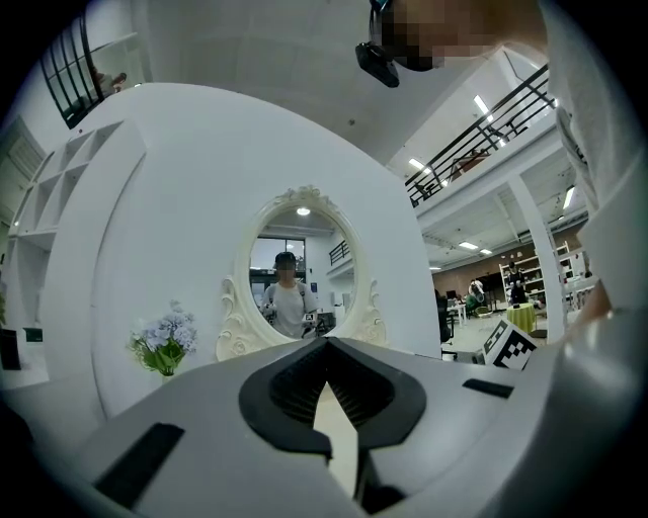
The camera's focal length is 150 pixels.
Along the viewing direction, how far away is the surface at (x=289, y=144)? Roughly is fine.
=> 30 inches.
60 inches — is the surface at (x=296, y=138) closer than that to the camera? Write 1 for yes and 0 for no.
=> 1
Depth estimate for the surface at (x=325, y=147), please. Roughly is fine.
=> 35 inches.
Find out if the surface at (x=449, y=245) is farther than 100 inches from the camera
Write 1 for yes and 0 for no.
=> 1
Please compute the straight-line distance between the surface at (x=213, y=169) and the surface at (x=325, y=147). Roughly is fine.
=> 28 inches.
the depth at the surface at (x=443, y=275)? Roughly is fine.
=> 260 inches.
